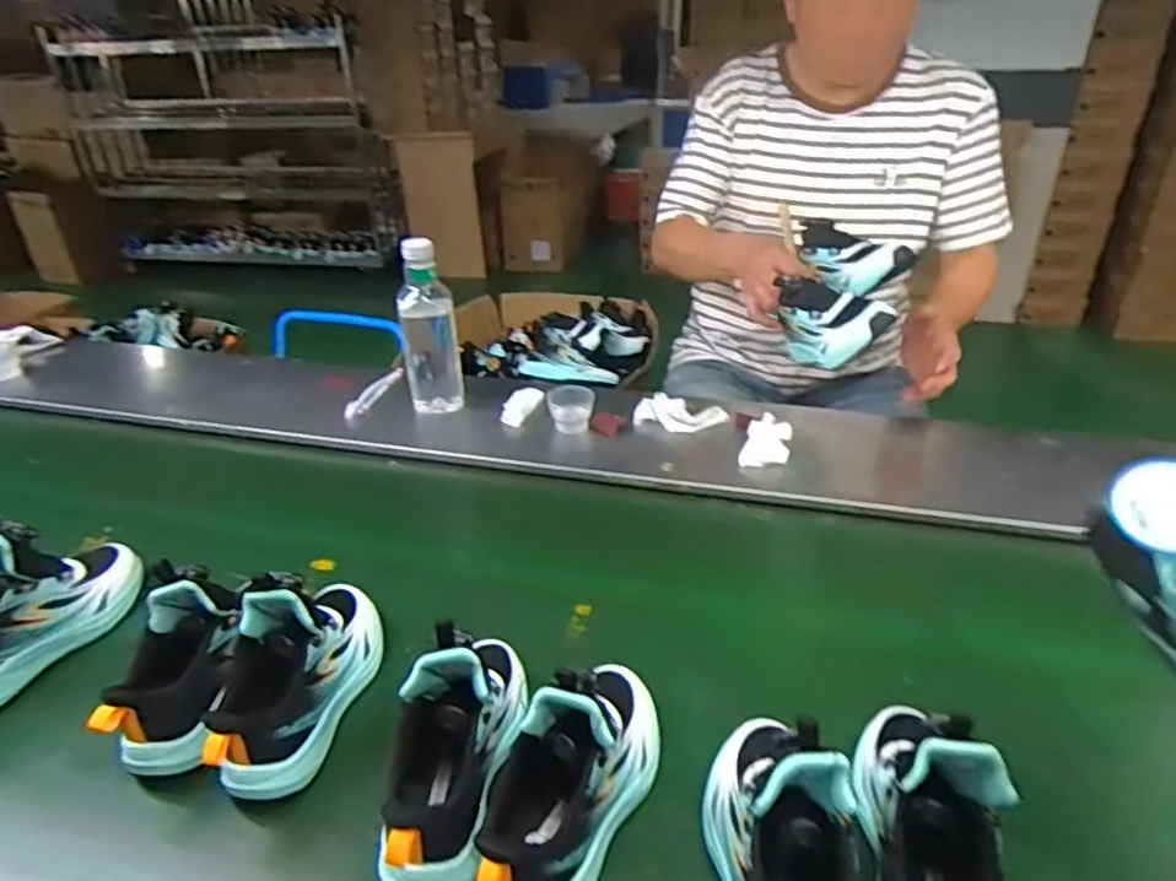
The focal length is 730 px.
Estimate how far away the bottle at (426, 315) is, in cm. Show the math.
Opposite edges: (416, 237), (438, 414)
True span ≈ 24.8 cm
Span in the image = √((438 − 416)² + (414 − 237)²) = 178 px
Distance = focal length × true span / span in the image = 730 × 24.8 / 178 = 101.7 cm
